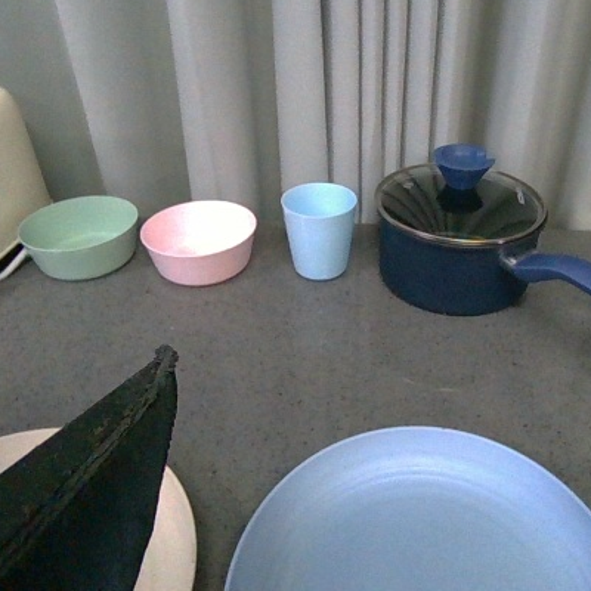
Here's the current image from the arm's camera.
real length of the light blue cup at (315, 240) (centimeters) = 10.5
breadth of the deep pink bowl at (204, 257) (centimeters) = 11.1
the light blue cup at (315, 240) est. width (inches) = 2.5
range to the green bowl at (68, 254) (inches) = 22.7
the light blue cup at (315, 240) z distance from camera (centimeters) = 57.8
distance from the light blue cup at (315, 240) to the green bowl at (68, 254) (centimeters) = 24.3
